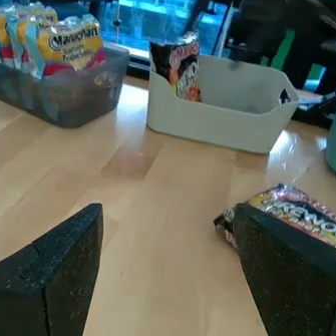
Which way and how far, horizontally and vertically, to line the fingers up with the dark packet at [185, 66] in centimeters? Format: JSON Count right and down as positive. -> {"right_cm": 5.4, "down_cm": -2.2}
